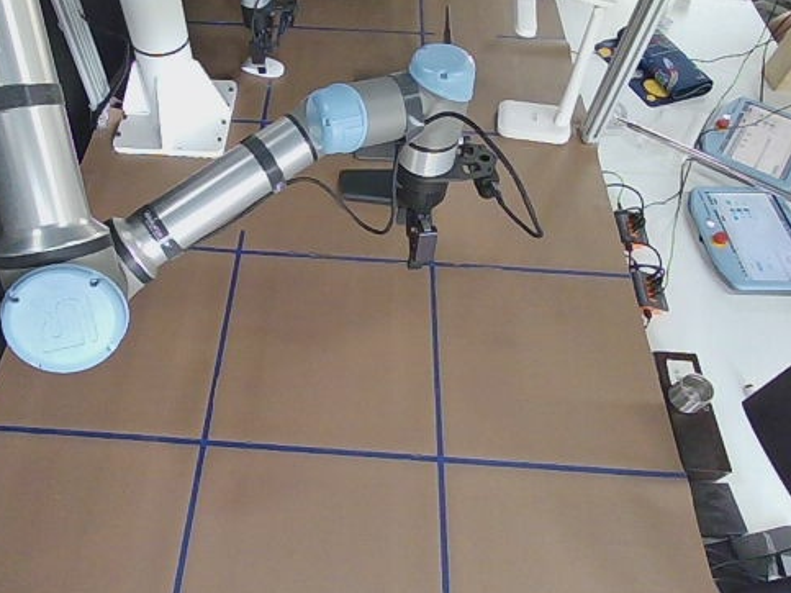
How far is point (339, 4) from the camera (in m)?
1.782
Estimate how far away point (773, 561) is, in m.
0.990
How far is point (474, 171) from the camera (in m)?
0.807
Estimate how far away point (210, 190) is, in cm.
77.0
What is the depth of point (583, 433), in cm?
103.4
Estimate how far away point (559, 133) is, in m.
1.431
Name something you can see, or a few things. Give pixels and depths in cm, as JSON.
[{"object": "orange black connector block", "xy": [646, 262], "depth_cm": 135.8}, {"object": "aluminium frame post", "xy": [592, 130], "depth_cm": 140.8}, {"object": "black box with cylinder", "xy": [688, 392], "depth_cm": 108.3}, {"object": "white desk lamp", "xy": [537, 122], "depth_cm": 144.8}, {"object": "blue patterned pouch", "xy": [665, 71], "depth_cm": 171.6}]
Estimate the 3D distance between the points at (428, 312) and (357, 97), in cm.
59.3
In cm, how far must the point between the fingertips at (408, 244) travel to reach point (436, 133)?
24.6
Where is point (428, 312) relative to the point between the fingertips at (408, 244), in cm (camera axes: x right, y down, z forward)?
7.2, 11.8, 23.1
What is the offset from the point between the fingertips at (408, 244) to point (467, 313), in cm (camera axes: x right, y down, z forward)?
14.9, 12.2, 23.4
